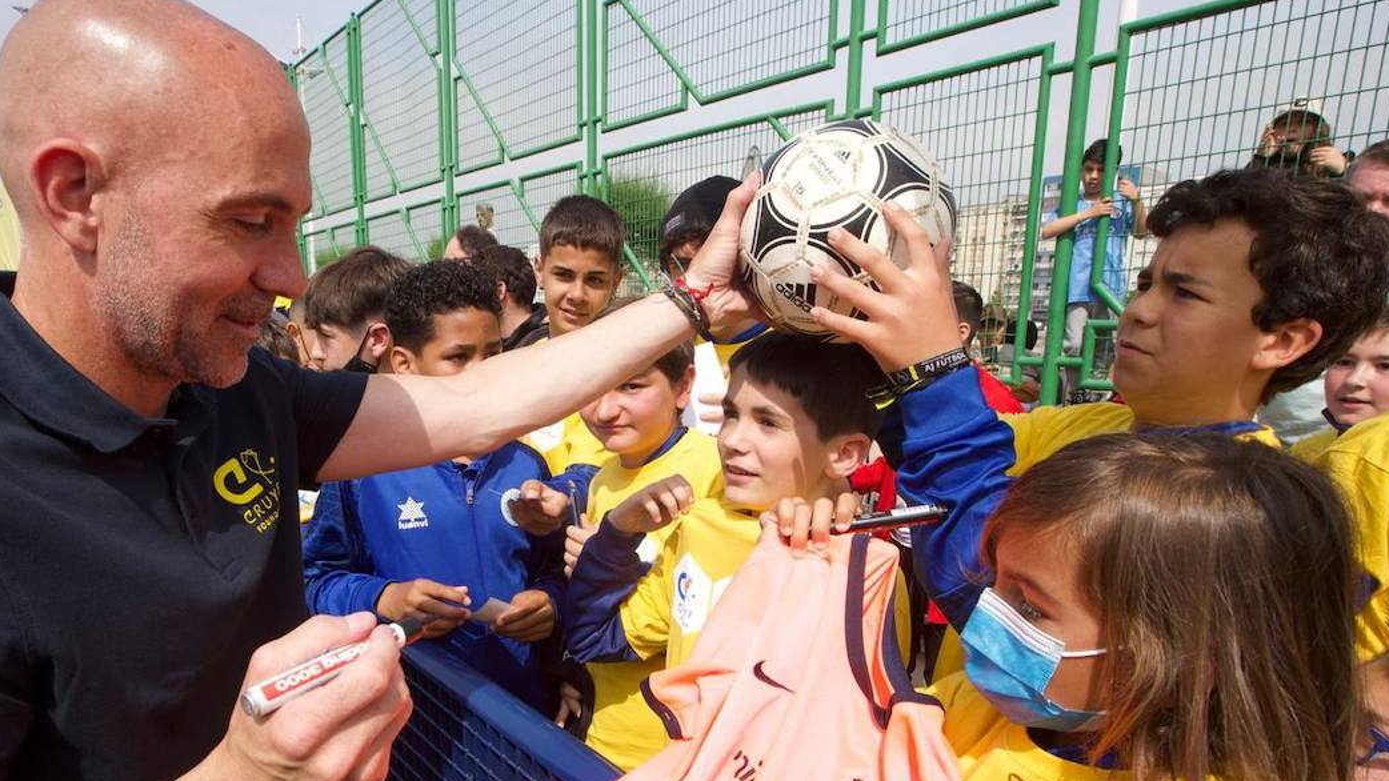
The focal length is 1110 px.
Q: Is the distance from the camera to the black and white soccer ball at pixel (829, 203) greater than the distance to the light blue face mask at pixel (1019, 665)?
A: yes
Q: Please estimate how far the marker pen at pixel (317, 671) lies from the black and white soccer ball at pixel (829, 203).
A: 606 millimeters
Q: Find the depth of the marker pen at pixel (317, 671).
A: 640 millimeters
Q: Distance of the surface at (339, 425) from the lens?
A: 1091 millimeters
Q: How far is the light blue face mask at pixel (1019, 665) located from the surface at (1141, 759)?
A: 108 millimeters
